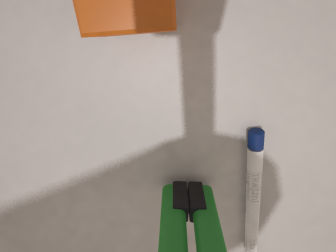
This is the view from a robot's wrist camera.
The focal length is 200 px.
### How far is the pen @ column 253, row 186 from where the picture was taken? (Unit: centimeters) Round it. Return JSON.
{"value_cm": 12}

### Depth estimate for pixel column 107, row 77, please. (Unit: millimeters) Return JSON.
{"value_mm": 101}

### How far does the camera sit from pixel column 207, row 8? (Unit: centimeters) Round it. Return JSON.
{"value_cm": 9}

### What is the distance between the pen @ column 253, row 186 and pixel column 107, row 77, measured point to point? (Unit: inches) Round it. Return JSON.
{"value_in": 4}

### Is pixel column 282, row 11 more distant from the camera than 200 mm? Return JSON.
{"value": false}

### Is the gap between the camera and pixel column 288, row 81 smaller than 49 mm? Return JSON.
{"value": false}

